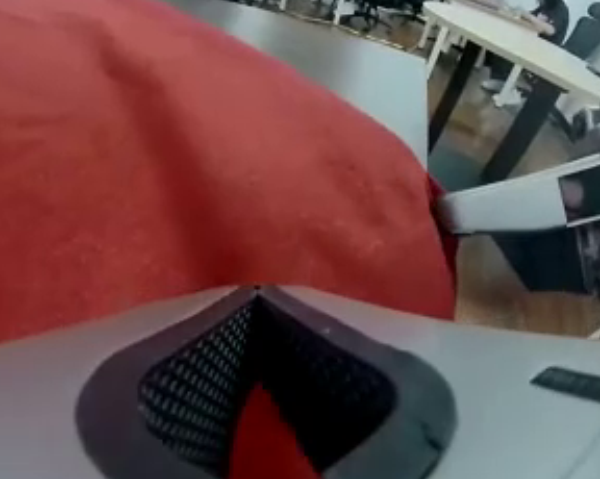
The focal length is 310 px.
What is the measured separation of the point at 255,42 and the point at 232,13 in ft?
0.42

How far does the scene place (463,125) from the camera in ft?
6.49

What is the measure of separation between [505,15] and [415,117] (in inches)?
104.47

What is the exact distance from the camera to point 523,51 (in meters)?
0.77

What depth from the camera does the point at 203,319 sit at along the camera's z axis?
0.309 feet

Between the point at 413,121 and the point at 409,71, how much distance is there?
14.0 centimetres

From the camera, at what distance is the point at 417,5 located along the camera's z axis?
3.65 meters

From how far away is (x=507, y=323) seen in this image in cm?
111.4

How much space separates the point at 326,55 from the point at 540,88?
103.3 centimetres

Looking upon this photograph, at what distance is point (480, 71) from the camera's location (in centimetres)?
281.0

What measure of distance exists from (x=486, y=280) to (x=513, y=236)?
1223 mm

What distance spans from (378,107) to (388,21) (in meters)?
4.45

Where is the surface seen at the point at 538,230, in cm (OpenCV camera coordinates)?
(13.1, 0.4, 16.1)

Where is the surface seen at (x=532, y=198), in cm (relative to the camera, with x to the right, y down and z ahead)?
(12.6, -1.3, 15.6)

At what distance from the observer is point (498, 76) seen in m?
2.34

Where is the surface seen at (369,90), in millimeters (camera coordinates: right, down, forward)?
(82, -161, 321)

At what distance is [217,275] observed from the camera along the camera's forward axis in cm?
16.1

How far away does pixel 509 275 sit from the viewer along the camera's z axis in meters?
1.25
